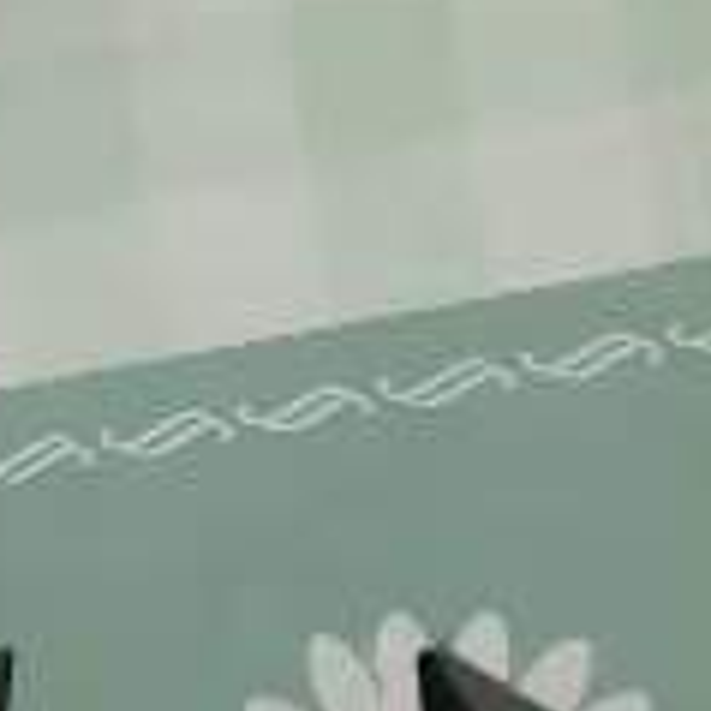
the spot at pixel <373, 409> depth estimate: 347 mm
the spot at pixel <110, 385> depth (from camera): 345 mm
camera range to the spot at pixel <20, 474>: 345 mm
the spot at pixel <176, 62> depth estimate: 345 mm
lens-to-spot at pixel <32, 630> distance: 345 mm
